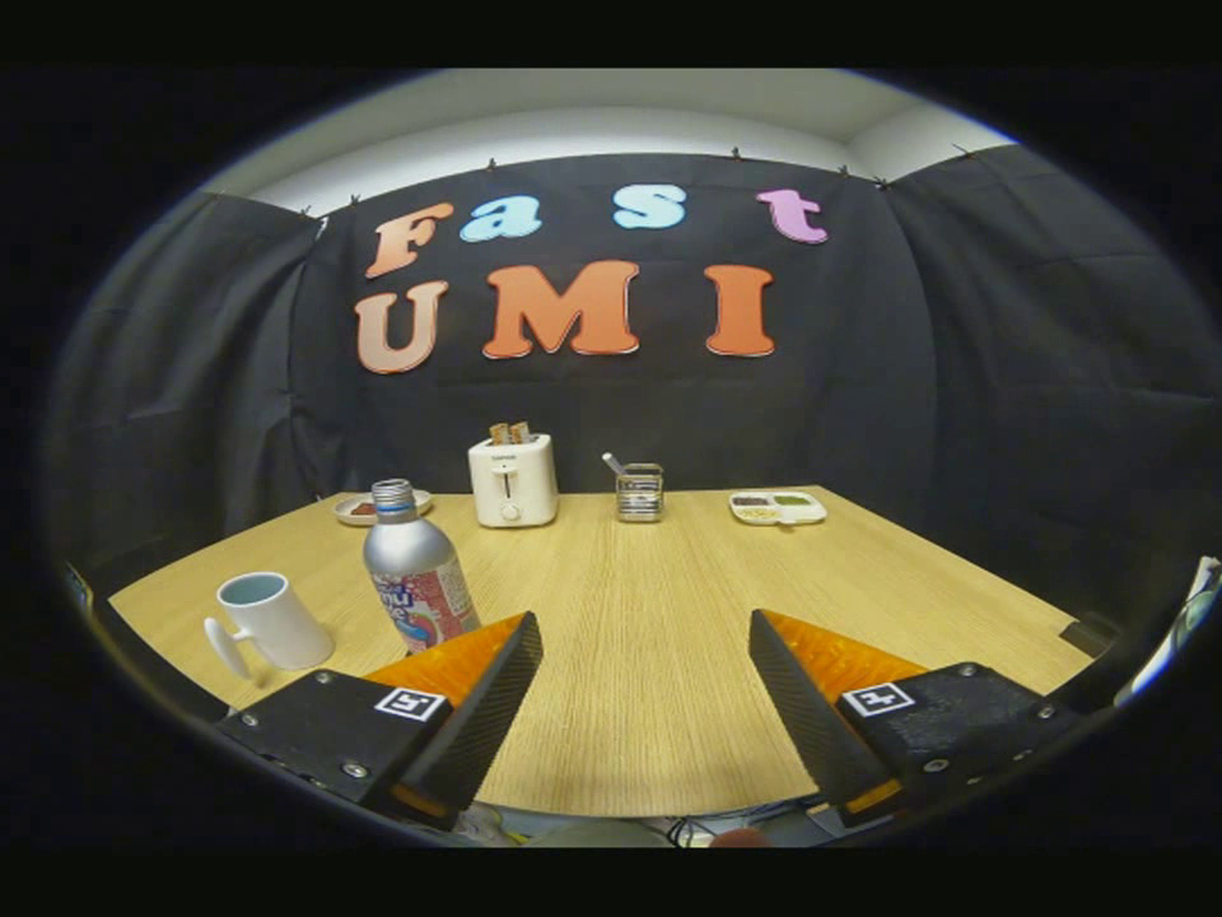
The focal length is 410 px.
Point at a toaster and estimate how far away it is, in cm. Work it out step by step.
Location: (512, 480)
Endpoints: (472, 487), (555, 477)
Span in the image = √((555 - 472)² + (487 - 477)²) = 84 px
True span ≈ 15.7 cm
Distance = focal length × true span / span in the image = 410 × 15.7 / 84 = 76.6 cm
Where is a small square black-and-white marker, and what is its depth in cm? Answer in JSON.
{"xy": [409, 702], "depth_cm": 6.9}
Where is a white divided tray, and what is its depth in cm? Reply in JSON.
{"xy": [777, 506], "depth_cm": 72.2}
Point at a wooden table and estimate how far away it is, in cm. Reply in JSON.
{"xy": [621, 599], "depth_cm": 43.5}
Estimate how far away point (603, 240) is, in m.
0.845
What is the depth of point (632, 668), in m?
0.303
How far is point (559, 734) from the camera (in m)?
0.219
